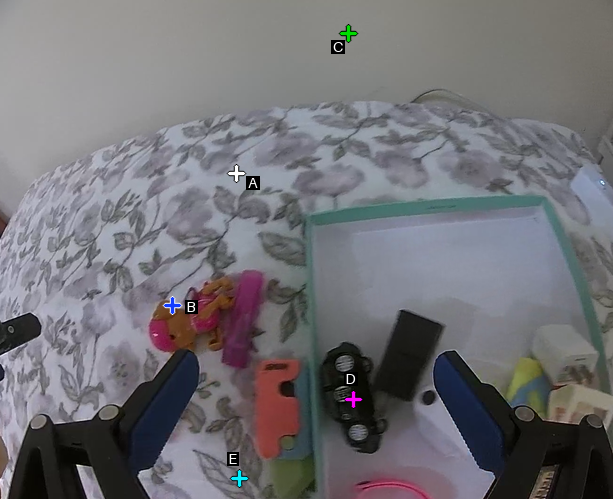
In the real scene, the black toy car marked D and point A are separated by 0.265 metres, point to point.
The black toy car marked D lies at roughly 0.151 metres from the camera.
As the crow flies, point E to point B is 0.143 metres.
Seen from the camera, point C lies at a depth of 0.301 metres.
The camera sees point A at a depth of 0.318 metres.
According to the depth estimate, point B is 0.207 metres from the camera.
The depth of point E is 0.159 metres.
